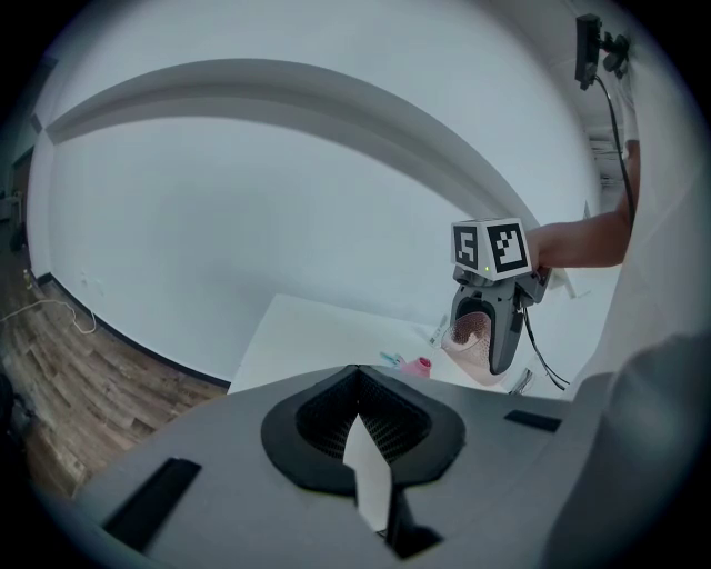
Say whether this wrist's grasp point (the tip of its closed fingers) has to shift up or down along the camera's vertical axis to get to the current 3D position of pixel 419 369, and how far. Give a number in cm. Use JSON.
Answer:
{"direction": "down", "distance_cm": 7.6}

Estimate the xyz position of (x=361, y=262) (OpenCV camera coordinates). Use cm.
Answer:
(1.7, -8.5, 63.9)

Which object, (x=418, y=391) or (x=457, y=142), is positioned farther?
(x=457, y=142)

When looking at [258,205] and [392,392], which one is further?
[258,205]

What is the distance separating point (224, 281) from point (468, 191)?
3.621 feet

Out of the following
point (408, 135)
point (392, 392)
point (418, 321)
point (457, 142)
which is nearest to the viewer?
point (392, 392)

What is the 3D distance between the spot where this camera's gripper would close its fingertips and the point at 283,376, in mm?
263

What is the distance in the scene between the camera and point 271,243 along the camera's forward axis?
55.5 centimetres

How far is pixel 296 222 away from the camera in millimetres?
548

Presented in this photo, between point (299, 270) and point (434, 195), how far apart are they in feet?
2.032

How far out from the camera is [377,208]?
58.2 centimetres

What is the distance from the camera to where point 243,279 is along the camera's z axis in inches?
22.63

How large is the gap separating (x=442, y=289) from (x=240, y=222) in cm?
90.0

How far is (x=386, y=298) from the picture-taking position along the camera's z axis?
71.2cm

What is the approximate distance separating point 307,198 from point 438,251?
1.875ft

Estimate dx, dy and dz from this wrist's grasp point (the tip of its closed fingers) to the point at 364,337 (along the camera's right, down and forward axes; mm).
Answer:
(17, 111, 401)

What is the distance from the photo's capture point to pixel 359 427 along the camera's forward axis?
239 mm

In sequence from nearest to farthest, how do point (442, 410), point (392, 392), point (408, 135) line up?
point (442, 410) → point (392, 392) → point (408, 135)

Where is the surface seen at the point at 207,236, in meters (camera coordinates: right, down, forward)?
(-0.565, -0.184, 0.494)

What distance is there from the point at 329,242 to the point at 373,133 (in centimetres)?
44.2

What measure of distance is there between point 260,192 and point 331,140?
0.307 meters

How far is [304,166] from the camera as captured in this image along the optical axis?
48.9 centimetres

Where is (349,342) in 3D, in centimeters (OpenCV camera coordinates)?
(-2.2, 16.4, 45.7)

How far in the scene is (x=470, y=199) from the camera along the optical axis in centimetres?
63.2

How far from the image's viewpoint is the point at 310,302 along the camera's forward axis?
0.594m

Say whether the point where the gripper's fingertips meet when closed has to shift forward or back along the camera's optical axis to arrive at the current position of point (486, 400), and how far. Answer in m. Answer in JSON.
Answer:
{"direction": "back", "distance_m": 0.059}

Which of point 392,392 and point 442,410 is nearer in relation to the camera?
point 442,410
